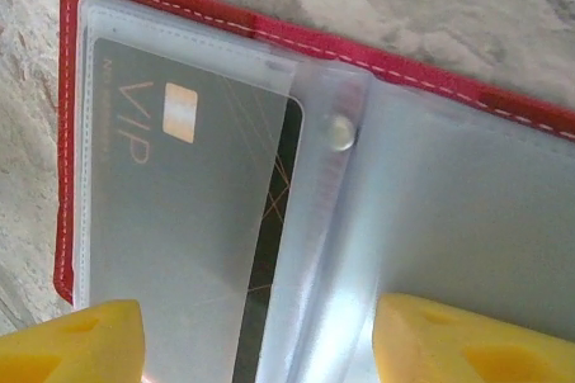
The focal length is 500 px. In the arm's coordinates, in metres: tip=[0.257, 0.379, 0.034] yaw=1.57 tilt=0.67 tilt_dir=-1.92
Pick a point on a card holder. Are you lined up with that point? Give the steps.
Card holder: pixel (427, 195)
Where the gripper would land if it went straight down: (298, 289)
Offset right in the picture: about 0.025 m
Offset up in the picture: about 0.026 m
Picture right, in the arm's axes = (cos(yaw), sin(yaw)) = (cos(1.57), sin(1.57)) = (0.001, 1.000)
Picture up, in the arm's axes = (-sin(yaw), cos(yaw)) = (-1.000, 0.001)
Move = offset right * picture right + offset up * picture up = 0.025 * (0.001, 1.000) + 0.026 * (-1.000, 0.001) = (-0.026, 0.025) m
New position = tip + move = (0.257, 0.379) + (-0.026, 0.025) = (0.231, 0.404) m
Distance to move = sqrt((-0.026)^2 + 0.025^2) = 0.036 m
Lined up (within 0.02 m)? 0.036 >= 0.02, so no
